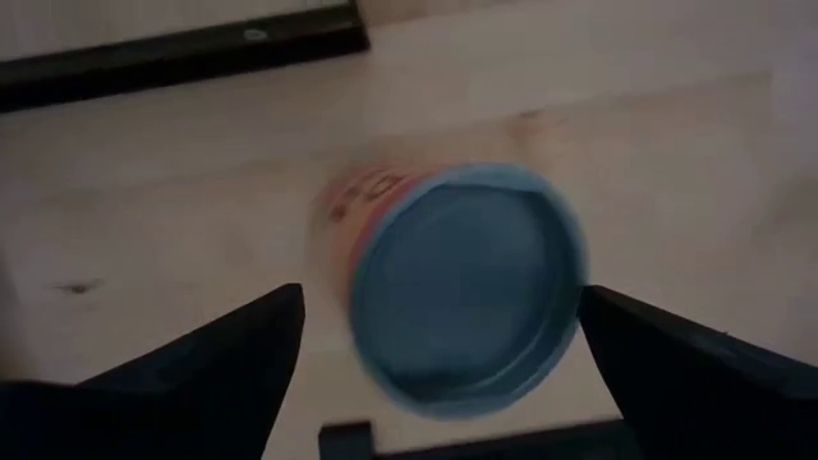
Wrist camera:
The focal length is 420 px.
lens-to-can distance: 11.4 cm
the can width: 6.4 cm
